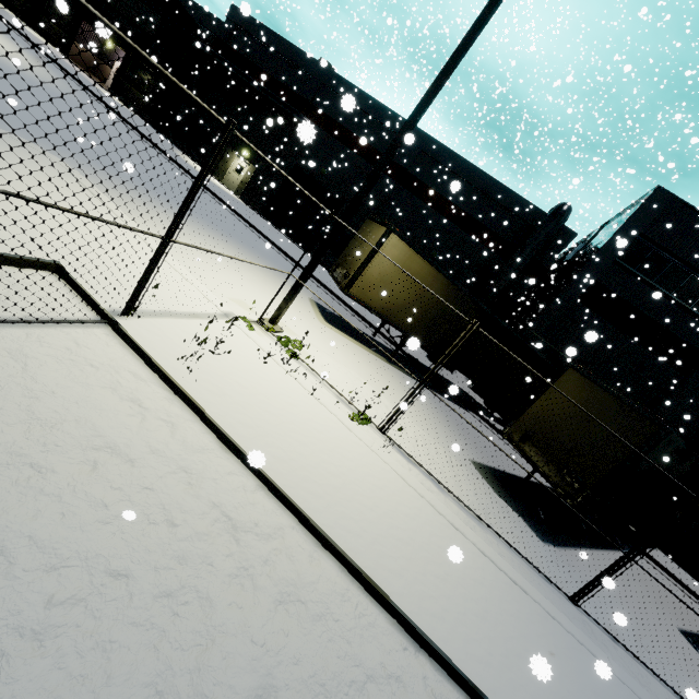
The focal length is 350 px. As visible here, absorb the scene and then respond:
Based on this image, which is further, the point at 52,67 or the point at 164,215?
the point at 52,67

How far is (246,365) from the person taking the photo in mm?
5926

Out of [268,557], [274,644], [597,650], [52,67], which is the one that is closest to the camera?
[274,644]

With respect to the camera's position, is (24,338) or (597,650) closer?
(24,338)

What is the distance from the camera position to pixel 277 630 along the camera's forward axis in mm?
2902

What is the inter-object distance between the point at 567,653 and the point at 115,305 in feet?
26.9

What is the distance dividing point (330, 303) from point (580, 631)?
550 inches

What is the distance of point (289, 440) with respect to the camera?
4.96 meters

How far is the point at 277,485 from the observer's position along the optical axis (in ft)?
14.1

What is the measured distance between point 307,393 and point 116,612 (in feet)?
14.4

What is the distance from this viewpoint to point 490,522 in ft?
24.6

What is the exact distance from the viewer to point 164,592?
2607 mm

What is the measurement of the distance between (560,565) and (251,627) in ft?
27.0

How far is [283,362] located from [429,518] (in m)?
3.82

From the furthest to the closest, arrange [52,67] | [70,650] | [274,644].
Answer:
[52,67] > [274,644] > [70,650]

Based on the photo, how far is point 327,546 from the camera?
3945mm

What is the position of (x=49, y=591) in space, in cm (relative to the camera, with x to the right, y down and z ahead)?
(-190, 153, 221)

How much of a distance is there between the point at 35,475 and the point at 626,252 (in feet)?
85.6

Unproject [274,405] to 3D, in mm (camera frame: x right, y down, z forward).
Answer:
(-1172, 881, 5477)

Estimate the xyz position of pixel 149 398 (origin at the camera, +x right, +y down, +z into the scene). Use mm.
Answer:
(-2359, 572, 4113)

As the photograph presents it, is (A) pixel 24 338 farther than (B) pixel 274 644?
Yes

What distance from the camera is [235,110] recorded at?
2722 centimetres

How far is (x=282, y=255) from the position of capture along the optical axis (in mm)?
19016
